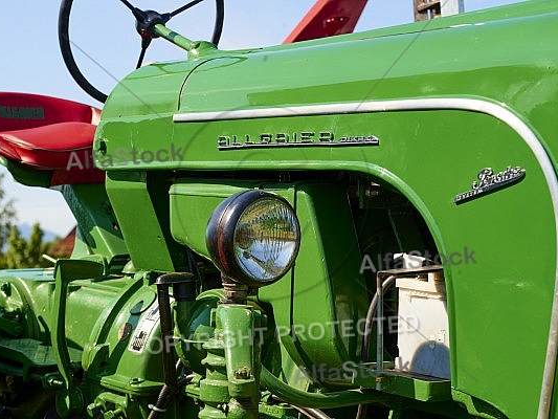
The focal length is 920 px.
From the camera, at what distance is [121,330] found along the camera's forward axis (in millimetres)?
3857

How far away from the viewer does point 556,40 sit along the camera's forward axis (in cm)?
242

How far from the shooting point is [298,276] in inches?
122

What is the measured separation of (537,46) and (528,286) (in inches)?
25.0

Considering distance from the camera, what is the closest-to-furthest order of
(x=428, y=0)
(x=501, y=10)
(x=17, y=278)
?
(x=501, y=10), (x=17, y=278), (x=428, y=0)

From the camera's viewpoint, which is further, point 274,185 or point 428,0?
point 428,0

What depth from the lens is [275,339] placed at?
10.9 feet

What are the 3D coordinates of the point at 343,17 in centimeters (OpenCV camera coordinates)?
(44, -129, 618)

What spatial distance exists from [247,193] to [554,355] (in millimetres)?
914

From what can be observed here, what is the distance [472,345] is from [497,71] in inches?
29.8

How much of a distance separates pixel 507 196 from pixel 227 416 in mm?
962

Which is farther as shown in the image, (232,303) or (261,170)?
(261,170)

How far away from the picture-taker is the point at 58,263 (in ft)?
12.8

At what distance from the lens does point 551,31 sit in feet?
8.06

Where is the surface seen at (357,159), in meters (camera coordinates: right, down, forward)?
(0.24, -0.15, 2.86)

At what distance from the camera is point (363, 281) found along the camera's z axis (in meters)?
3.08

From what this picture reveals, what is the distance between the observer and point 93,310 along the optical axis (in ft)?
13.8

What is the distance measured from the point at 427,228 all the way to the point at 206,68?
44.9 inches

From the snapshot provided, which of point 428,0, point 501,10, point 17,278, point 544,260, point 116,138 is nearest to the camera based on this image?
point 544,260

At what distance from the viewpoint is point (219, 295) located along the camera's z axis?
3.41 meters

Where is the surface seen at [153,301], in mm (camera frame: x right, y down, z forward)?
(-526, 383, 3849)

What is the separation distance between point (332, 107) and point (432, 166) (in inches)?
17.5

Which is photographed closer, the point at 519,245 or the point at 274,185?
the point at 519,245
